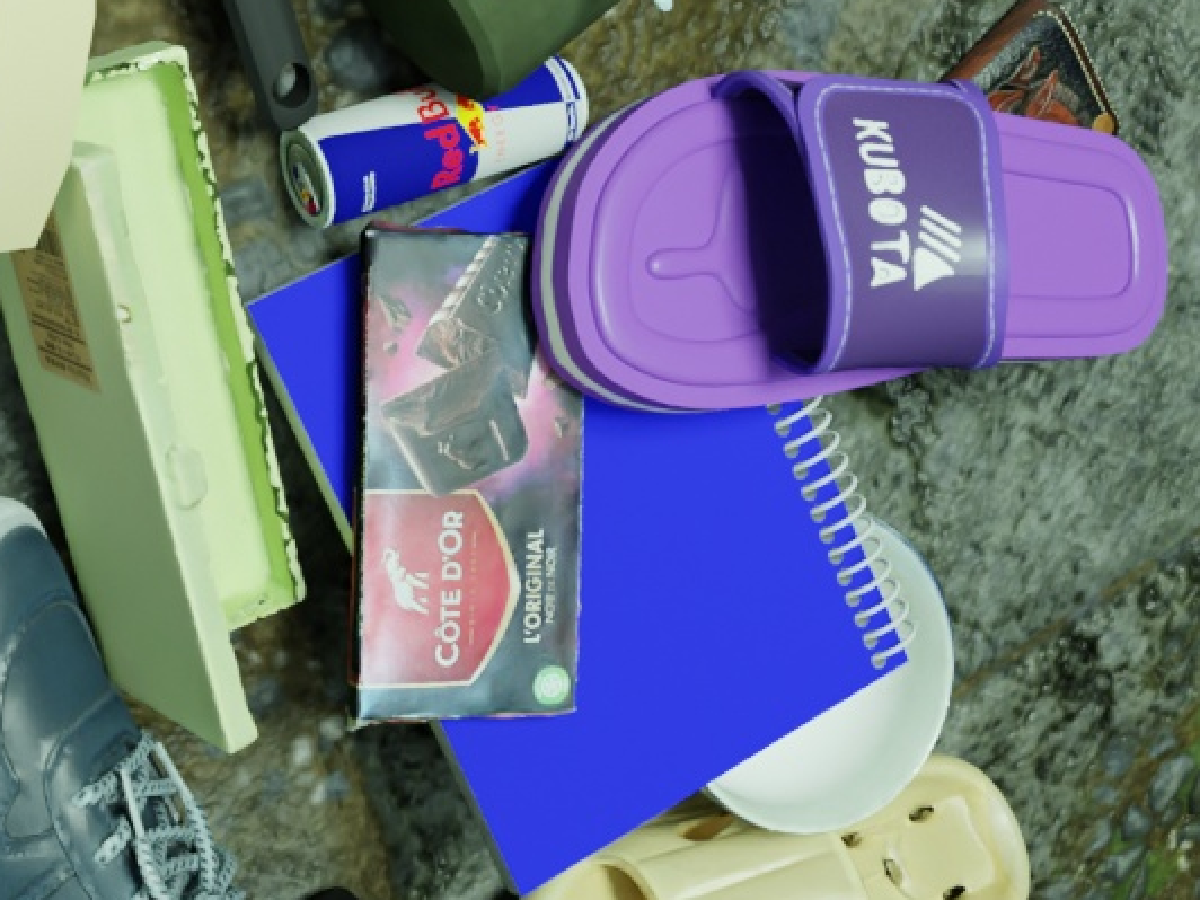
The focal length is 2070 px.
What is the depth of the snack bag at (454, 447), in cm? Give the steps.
Edges: (467, 230), (458, 720)
Real size parallel to the image plane ≈ 15.2 cm
Size in the image = sqrt((467 - 458)^2 + (720 - 230)^2) = 490 px
Depth = focal length * real size / size in the image = 2070 * 15.2 / 490 = 64.2 cm
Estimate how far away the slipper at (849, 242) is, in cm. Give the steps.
Edges: (533, 278), (1157, 186)
Real size parallel to the image plane ≈ 20.4 cm
Size in the image = sqrt((1157 - 533)^2 + (278 - 186)^2) = 631 px
Depth = focal length * real size / size in the image = 2070 * 20.4 / 631 = 66.9 cm
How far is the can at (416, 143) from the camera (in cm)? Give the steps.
Edges: (283, 181), (588, 96)
Real size parallel to the image plane ≈ 9.7 cm
Size in the image = sqrt((588 - 283)^2 + (181 - 96)^2) = 317 px
Depth = focal length * real size / size in the image = 2070 * 9.7 / 317 = 63.3 cm
